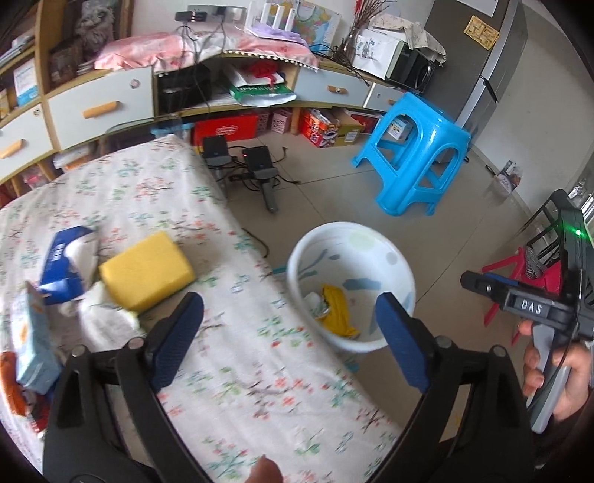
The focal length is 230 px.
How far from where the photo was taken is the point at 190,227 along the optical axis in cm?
25.8

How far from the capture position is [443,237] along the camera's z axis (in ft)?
2.987

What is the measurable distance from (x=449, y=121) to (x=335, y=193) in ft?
1.797

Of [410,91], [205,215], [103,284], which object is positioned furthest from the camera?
[410,91]

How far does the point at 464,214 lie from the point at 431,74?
942 millimetres

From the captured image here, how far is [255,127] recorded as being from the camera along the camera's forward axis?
95.0cm

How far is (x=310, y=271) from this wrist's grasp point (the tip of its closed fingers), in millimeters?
293

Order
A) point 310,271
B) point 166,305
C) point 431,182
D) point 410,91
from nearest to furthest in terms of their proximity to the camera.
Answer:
point 166,305
point 310,271
point 431,182
point 410,91

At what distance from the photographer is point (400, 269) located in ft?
1.038

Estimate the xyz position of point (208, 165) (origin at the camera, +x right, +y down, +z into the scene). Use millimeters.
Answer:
(-251, -213, 664)

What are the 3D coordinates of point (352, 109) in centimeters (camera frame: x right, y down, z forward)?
(37.3, -71.9, 114.9)

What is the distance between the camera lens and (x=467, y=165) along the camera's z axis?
1859 millimetres

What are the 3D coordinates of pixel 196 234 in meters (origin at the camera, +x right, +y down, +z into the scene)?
(-0.108, 0.001, 0.254)

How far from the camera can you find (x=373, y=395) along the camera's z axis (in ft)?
1.480

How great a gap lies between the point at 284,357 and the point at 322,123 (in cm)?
102.2

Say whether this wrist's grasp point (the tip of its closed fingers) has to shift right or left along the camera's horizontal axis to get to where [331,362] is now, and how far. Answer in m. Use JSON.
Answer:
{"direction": "right", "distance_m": 0.044}

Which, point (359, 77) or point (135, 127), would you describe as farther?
point (359, 77)

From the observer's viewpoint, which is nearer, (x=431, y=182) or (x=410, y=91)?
(x=431, y=182)

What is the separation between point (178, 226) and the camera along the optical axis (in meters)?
0.256

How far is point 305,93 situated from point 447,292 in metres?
1.009

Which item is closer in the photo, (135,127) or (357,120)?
(135,127)

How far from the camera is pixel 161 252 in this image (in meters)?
0.199

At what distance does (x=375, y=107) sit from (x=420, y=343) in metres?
1.396

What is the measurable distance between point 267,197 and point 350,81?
2.412 feet

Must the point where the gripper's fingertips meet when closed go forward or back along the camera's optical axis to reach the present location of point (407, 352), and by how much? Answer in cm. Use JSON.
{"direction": "back", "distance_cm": 6.1}

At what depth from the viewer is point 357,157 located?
1.027 metres

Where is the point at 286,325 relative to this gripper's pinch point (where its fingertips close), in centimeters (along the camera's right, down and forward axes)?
(-0.2, 5.7, 8.5)
